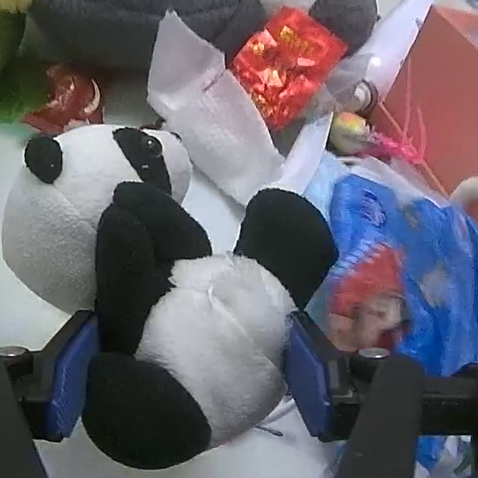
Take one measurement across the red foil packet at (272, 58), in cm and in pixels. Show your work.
Actual size ≈ 5.8 cm
Edges: (248, 39), (317, 93)
Size in pixels = sqrt((317 - 248)^2 + (93 - 39)^2) = 88 px
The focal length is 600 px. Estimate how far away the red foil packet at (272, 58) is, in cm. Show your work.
Distance from the camera = focal length * actual size / size in pixels = 600 * 5.8 / 88 = 39.5 cm
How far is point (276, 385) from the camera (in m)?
0.142
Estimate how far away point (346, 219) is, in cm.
25.7
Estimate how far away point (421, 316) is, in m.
0.229
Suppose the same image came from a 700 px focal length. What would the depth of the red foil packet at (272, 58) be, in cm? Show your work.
Distance from the camera = focal length * actual size / size in pixels = 700 * 5.8 / 88 = 46.1 cm
